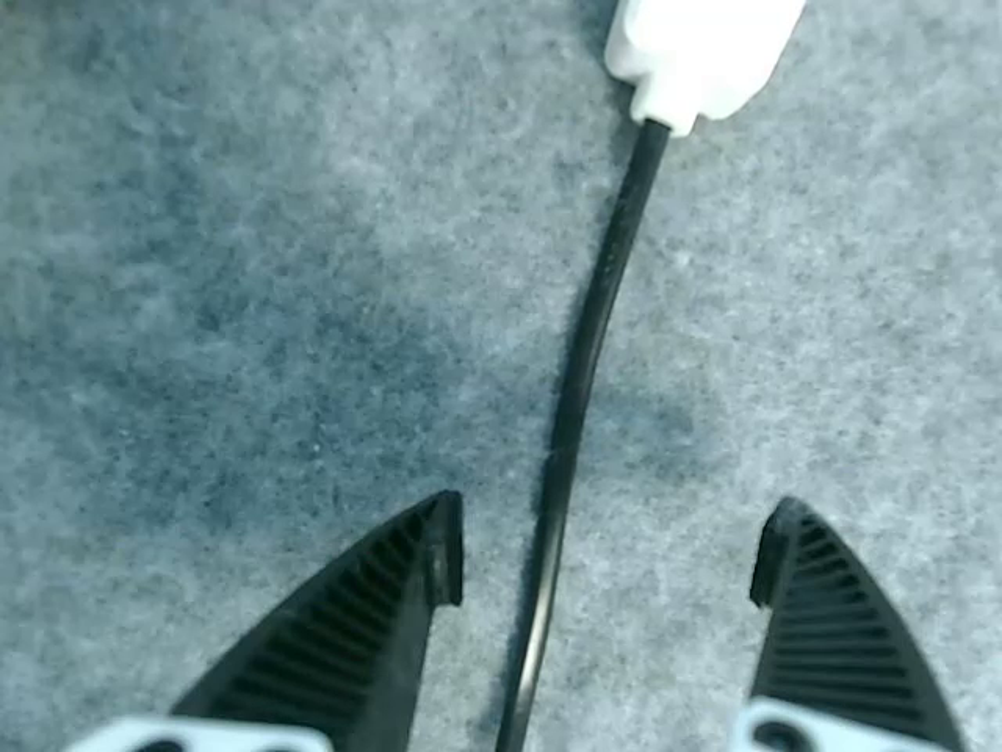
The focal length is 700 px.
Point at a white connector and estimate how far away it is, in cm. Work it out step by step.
Location: (697, 55)
Endpoints: (608, 68), (774, 68)
Span in pixels = 774 - 608 = 166 px
Actual span ≈ 2.9 cm
Depth = focal length · actual span / span in pixels = 700 · 2.9 / 166 = 12.2 cm
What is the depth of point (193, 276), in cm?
12.7
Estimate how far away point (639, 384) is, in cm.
13.6
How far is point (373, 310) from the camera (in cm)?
13.0
